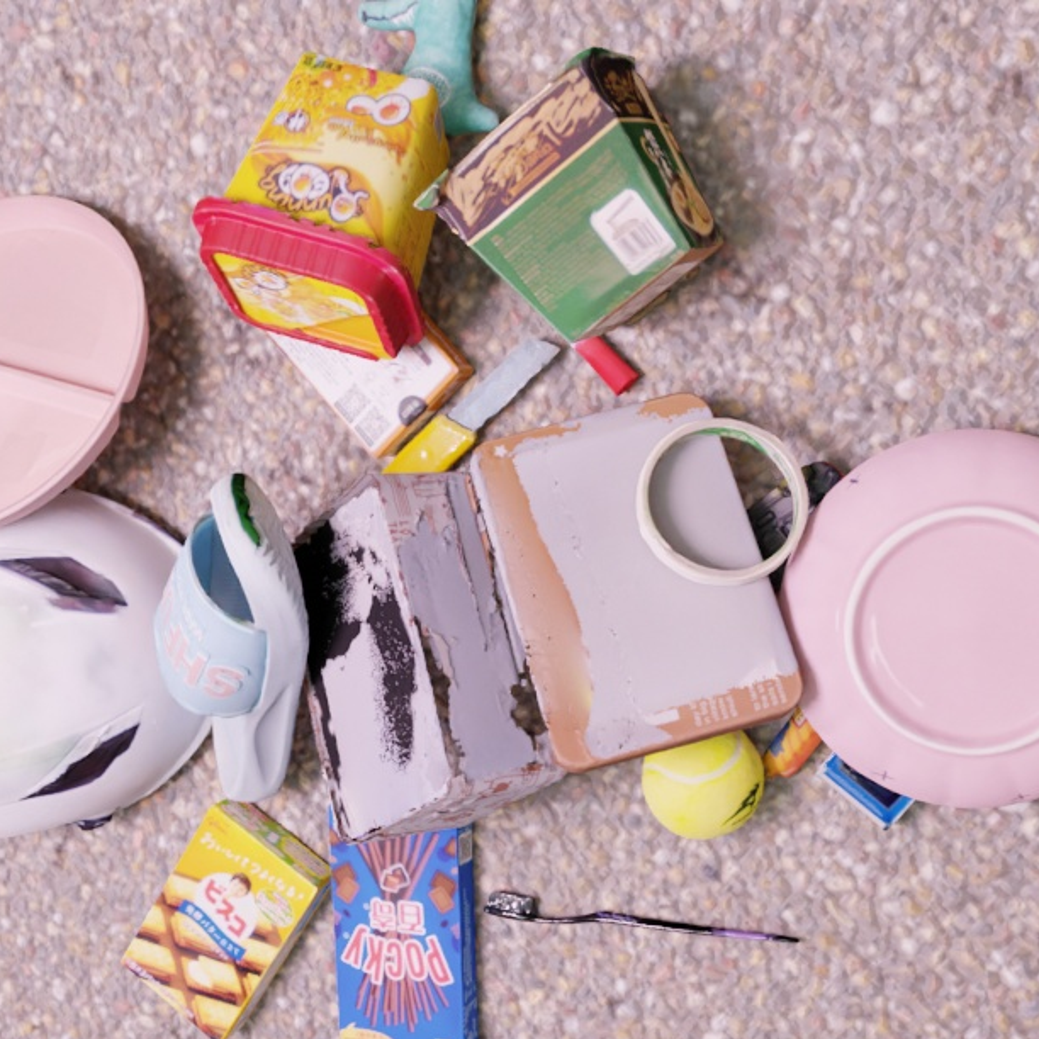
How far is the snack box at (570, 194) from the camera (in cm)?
78.6
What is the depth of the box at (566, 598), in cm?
81.0
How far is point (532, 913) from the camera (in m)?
0.890
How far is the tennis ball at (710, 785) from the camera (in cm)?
84.0
